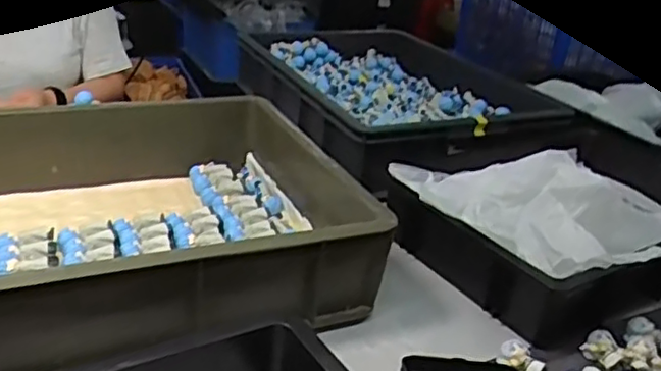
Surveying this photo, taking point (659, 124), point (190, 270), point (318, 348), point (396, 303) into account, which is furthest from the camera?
point (659, 124)

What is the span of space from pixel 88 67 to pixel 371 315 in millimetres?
763

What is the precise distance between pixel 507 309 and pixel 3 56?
2.967 feet

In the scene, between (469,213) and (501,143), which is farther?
(501,143)

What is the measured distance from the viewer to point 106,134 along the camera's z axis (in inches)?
33.96

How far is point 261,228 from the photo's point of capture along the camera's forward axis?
0.793 m

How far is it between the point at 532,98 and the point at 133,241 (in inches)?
25.23

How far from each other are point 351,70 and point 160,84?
1.075 metres

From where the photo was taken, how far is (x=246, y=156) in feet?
3.083

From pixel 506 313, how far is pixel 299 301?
215 mm

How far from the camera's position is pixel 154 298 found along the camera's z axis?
608 mm

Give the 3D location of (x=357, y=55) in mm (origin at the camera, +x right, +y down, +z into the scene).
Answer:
(54, -258, 1298)

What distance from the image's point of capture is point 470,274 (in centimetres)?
71.3

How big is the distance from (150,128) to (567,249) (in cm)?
55.1

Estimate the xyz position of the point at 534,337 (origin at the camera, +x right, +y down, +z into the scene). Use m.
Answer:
(0.205, 0.153, 0.658)

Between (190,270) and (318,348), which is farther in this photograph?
(190,270)

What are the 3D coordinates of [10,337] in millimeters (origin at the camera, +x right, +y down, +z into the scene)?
(-282, 134, 576)

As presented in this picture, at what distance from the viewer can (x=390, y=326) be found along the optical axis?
0.694 m

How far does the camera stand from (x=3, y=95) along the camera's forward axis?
1009mm

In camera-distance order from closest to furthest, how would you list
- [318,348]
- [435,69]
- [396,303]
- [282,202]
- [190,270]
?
[318,348] → [190,270] → [396,303] → [282,202] → [435,69]

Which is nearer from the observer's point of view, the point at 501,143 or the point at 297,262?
the point at 297,262

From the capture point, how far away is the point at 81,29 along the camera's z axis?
1.148 m

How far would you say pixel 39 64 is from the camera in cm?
112.0
